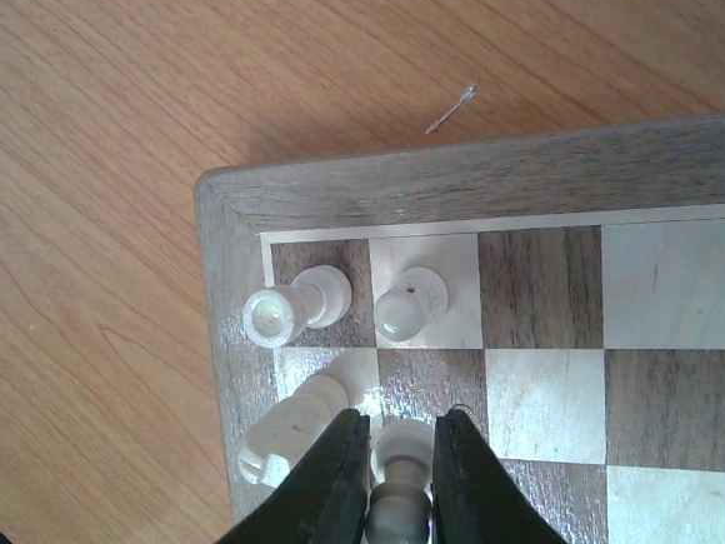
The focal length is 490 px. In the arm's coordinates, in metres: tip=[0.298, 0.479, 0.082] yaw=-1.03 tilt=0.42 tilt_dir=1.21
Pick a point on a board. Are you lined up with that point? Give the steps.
Board: at (593, 254)
Where the gripper would land: (414, 422)
Gap right in the image: about 0.036 m
Gap up in the image: about 0.032 m
Image right, in the arm's axes = (cos(yaw), sin(yaw)) = (cos(-1.03), sin(-1.03)) = (0.515, -0.857)
Image up, in the arm's axes = (-sin(yaw), cos(yaw)) = (0.857, 0.515)
Move = gap right * image right + gap up * image up = 0.036 * (0.515, -0.857) + 0.032 * (0.857, 0.515) = (0.046, -0.014) m
Goal = tip + move = (0.298, 0.479) + (0.046, -0.014) = (0.344, 0.465) m
Length of the move = sqrt(0.046^2 + (-0.014)^2) = 0.048 m
Lined up (within 0.02 m)? 0.048 >= 0.02, so no
